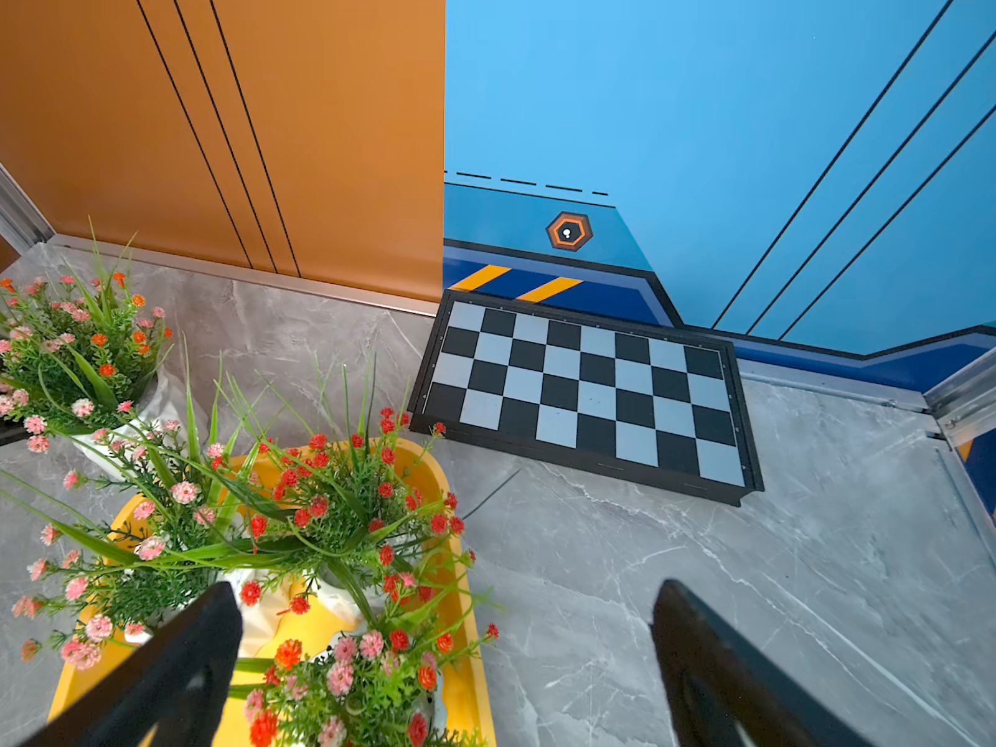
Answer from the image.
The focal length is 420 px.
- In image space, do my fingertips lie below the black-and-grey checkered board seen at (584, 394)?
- Yes.
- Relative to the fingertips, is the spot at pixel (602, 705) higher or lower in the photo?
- The spot at pixel (602, 705) is lower in the photo.
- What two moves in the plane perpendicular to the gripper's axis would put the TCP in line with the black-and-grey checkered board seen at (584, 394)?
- It's 134 mm to the right and 119 mm down.
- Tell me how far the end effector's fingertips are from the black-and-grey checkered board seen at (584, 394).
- 343 mm in a straight line.
